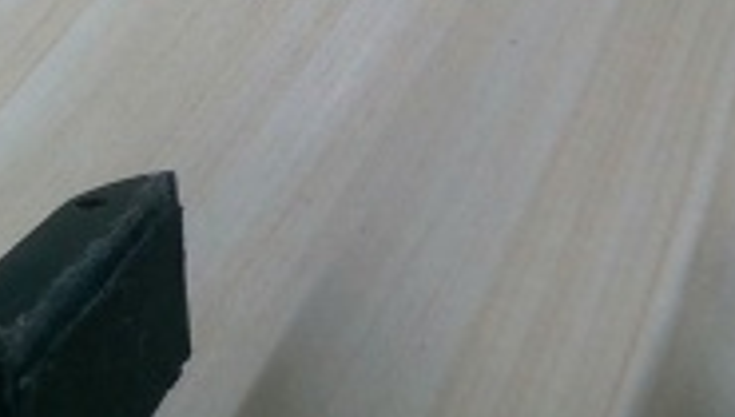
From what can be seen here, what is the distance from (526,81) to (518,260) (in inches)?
1.27

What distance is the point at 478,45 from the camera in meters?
0.145

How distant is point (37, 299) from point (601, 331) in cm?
7.8

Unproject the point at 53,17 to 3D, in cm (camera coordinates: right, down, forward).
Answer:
(-5.3, -3.3, 15.2)

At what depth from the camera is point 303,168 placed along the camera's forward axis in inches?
5.34

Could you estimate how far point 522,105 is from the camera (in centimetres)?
13.9

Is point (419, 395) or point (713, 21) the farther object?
point (713, 21)

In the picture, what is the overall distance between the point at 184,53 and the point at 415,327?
6.2cm

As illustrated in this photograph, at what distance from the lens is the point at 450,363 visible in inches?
4.75

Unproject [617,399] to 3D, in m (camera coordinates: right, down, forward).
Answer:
(0.034, 0.026, 0.117)

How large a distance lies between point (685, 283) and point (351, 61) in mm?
64

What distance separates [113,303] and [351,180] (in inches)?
2.37

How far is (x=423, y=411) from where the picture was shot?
0.387 ft

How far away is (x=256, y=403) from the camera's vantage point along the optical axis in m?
0.120

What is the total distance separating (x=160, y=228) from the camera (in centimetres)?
8.9

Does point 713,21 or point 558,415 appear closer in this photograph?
point 558,415

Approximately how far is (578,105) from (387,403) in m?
0.057

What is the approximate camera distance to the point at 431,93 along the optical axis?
0.141 meters

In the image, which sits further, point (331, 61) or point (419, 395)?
point (331, 61)

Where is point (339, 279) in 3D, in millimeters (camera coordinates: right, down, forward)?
(-4, 10, 127)

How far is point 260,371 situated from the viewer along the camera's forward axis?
12.2 cm
